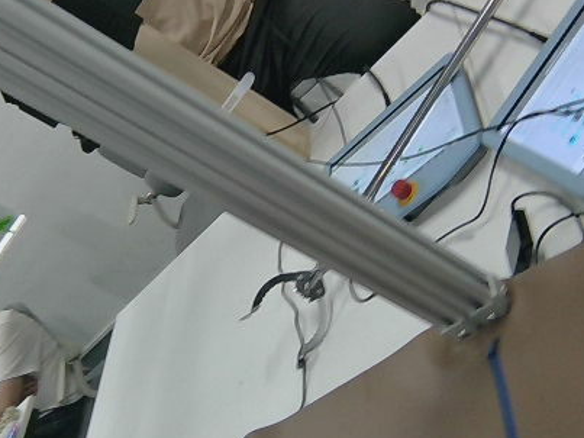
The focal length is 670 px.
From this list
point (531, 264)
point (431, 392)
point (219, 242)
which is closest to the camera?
point (431, 392)

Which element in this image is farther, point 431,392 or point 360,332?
point 360,332

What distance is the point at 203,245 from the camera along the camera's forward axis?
1535mm

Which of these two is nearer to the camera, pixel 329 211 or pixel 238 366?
pixel 329 211

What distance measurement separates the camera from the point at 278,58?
152.4 cm

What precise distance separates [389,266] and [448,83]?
49.2 cm

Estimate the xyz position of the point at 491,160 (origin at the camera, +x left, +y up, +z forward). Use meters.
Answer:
(-0.255, 0.075, 0.869)

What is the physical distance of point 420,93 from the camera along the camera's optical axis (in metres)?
1.02

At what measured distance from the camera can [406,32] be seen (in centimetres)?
130.8

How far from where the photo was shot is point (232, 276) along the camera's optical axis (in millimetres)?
1342

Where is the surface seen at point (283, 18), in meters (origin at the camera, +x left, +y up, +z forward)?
(0.019, 0.445, 1.475)

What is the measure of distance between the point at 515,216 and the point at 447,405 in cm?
22.9

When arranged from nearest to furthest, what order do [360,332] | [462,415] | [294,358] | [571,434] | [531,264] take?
[571,434], [462,415], [531,264], [360,332], [294,358]

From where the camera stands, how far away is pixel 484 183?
0.86 m

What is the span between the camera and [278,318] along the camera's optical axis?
1.12 m

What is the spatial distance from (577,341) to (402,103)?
1.916ft

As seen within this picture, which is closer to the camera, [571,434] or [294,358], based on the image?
[571,434]

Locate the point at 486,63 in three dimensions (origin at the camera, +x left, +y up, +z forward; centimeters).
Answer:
(-27.8, 22.4, 97.3)

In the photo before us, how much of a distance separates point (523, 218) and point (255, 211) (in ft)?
1.14

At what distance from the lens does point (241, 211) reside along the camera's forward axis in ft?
1.65

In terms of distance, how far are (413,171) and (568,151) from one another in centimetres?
24.2

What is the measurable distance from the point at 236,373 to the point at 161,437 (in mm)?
243

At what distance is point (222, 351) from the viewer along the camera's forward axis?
4.041ft
